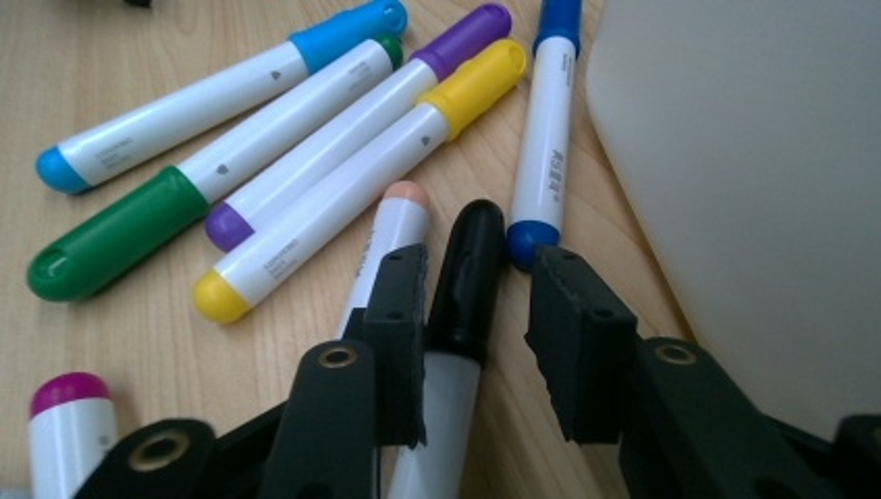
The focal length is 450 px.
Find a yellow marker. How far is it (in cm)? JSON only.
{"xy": [364, 173], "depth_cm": 13.2}
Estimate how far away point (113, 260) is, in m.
0.12
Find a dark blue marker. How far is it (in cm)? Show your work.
Pixel: (545, 134)
Endpoints: (523, 133), (567, 137)
Size in the image = sqrt((567 - 523)**2 + (137 - 133)**2) = 44 px
Physical size ~ 1.4 cm
Distance from the camera = focal length * physical size / size in the image = 450 * 1.4 / 44 = 14.3 cm
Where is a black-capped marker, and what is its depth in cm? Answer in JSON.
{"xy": [464, 279], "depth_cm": 9.5}
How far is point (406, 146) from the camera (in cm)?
13.8
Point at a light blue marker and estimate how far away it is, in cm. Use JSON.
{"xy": [225, 88], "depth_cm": 15.1}
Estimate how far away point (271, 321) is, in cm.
12.5
